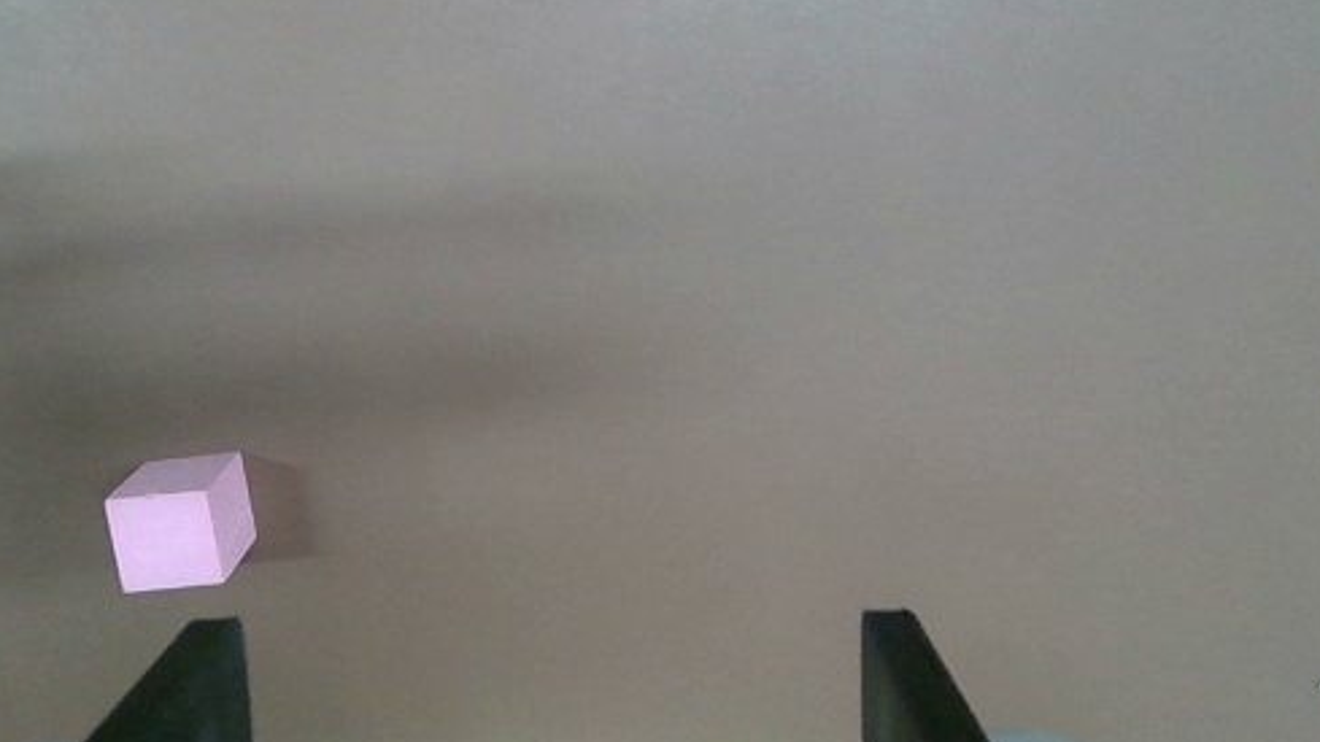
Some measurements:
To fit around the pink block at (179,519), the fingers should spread 3 inches.
